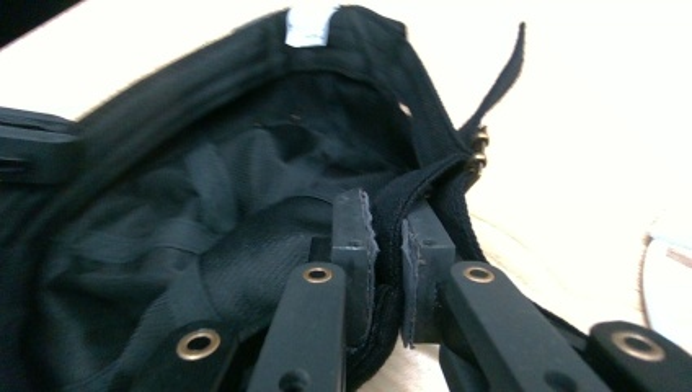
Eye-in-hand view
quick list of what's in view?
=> dark cap, strap with buckle, white label, gripper fingers, pale surface
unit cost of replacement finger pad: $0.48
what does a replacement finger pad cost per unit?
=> A replacement finger pad costs $0.48 per unit.
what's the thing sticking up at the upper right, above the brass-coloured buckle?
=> It's the loose end of a dark fabric strap.
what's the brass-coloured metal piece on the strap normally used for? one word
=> Fastening
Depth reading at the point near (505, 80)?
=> Maybe 20.3 cm.
